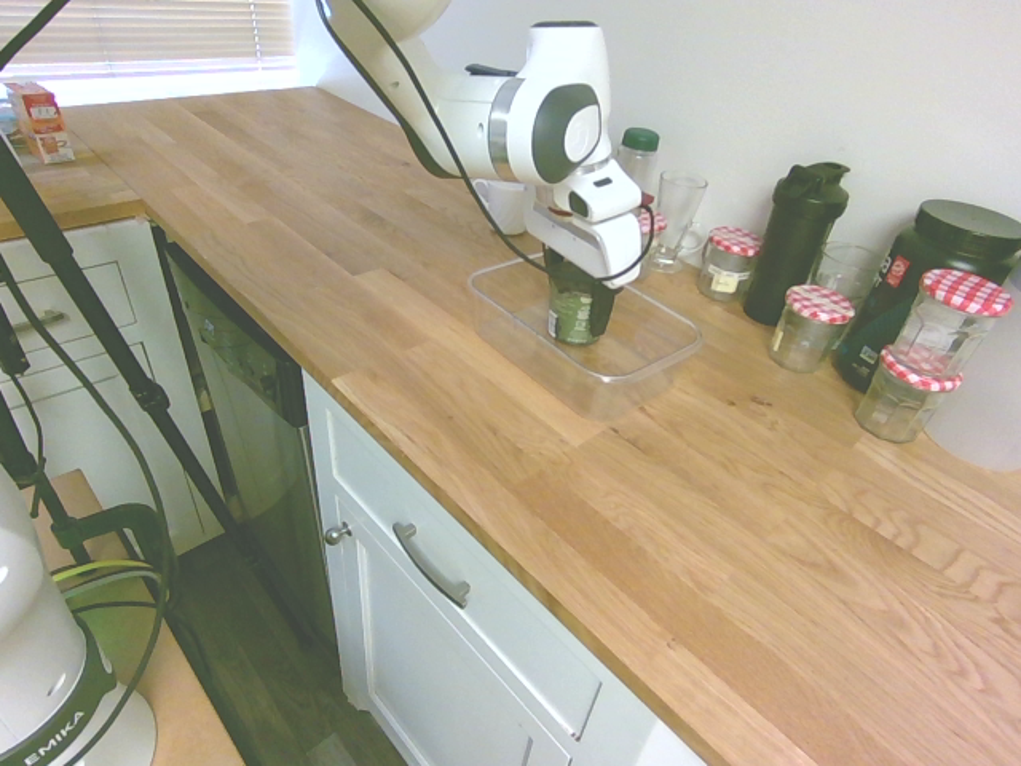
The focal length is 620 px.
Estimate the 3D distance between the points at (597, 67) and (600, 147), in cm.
7.8
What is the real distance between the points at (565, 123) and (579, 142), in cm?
3.1
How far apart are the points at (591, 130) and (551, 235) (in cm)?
19.3
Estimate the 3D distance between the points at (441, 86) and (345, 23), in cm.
16.3
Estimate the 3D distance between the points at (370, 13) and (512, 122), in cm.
18.1
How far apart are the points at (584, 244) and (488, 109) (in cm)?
19.7
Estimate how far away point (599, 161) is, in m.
0.65
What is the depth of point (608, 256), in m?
0.66
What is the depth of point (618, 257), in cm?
66.0
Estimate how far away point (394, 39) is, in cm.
42.3
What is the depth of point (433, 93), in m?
0.57
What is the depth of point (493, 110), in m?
0.56
